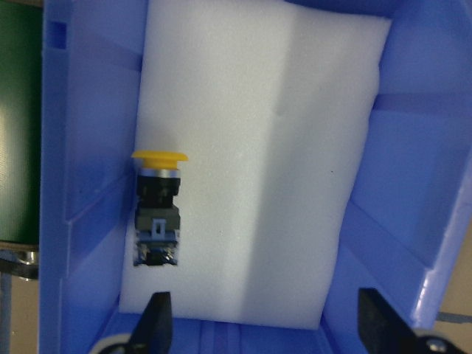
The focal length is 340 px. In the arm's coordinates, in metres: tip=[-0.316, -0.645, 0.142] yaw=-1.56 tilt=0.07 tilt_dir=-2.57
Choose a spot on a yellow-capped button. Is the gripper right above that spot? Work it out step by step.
Yellow-capped button: pixel (158, 160)
Spot straight below the gripper: (248, 227)
Offset right in the image ≈ -0.061 m
Offset up in the image ≈ 0.060 m
Image right, in the arm's axes = (cos(yaw), sin(yaw)) = (cos(-1.56), sin(-1.56)) = (0.011, -1.000)
Image up, in the arm's axes = (-sin(yaw), cos(yaw)) = (1.000, 0.011)
Move = offset right × image right + offset up × image up = -0.061 × (0.011, -1.000) + 0.060 × (1.000, 0.011) = (0.059, 0.062) m
Goal = tip + move = (-0.316, -0.645) + (0.059, 0.062) = (-0.257, -0.583) m
Distance to move = √(0.059² + 0.062²) = 0.086 m
Lined up (within 0.02 m)? 0.086 ≥ 0.02, so no
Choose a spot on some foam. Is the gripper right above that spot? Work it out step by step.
Foam: pixel (259, 88)
Spot straight below the gripper: (248, 227)
Offset right in the image ≈ 0.010 m
Offset up in the image ≈ 0.107 m
Image right, in the arm's axes = (cos(yaw), sin(yaw)) = (cos(-1.56), sin(-1.56)) = (0.011, -1.000)
Image up, in the arm's axes = (-sin(yaw), cos(yaw)) = (1.000, 0.011)
Move = offset right × image right + offset up × image up = 0.010 × (0.011, -1.000) + 0.107 × (1.000, 0.011) = (0.107, -0.009) m
Goal = tip + move = (-0.316, -0.645) + (0.107, -0.009) = (-0.209, -0.654) m
Distance to move = √(0.107² + (-0.009)²) = 0.107 m
Lined up (within 0.02 m)? 0.107 ≥ 0.02, so no
